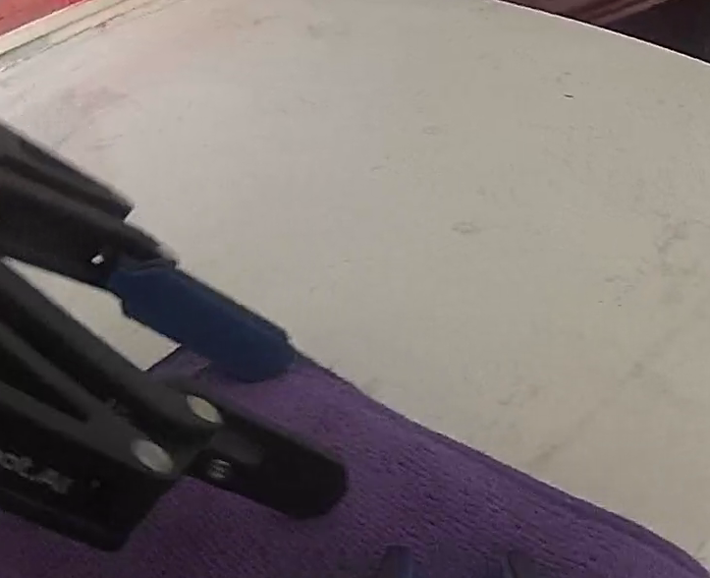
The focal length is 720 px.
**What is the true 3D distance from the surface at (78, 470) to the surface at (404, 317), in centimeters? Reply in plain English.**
Estimated: 15.8 centimeters.

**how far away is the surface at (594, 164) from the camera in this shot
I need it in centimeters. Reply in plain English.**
Around 31.8 centimeters.

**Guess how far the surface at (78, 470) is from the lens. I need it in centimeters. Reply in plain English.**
10.8 centimeters from the camera.

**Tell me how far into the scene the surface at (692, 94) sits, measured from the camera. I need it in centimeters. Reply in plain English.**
Roughly 37.4 centimeters.

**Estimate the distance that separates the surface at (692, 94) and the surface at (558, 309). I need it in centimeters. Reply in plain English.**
I'd say 21.1 centimeters.

